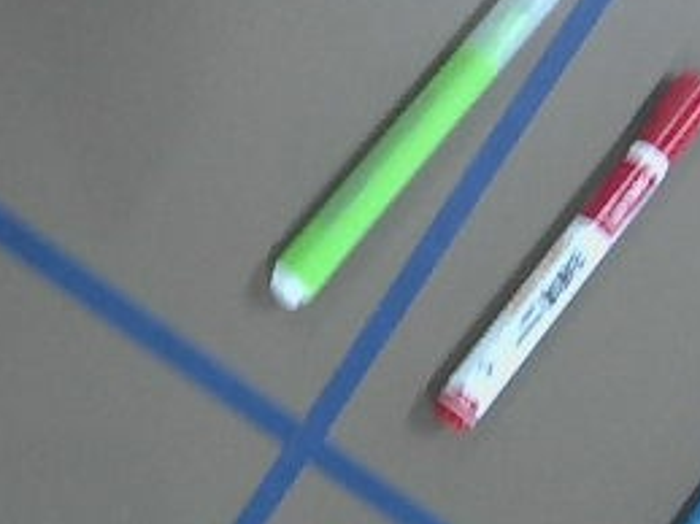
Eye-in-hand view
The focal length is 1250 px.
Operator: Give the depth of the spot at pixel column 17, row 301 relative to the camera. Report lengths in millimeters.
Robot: It's roughly 378 mm from the lens.
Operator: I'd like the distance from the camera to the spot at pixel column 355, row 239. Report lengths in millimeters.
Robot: Its depth is about 406 mm.
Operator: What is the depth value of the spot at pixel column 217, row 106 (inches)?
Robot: Looks like 15.3 in.
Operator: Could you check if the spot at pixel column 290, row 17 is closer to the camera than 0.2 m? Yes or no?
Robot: No.
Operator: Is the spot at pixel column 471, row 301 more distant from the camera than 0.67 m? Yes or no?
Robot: No.
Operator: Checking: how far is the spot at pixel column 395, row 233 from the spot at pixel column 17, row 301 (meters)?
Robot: They're about 0.125 m apart.
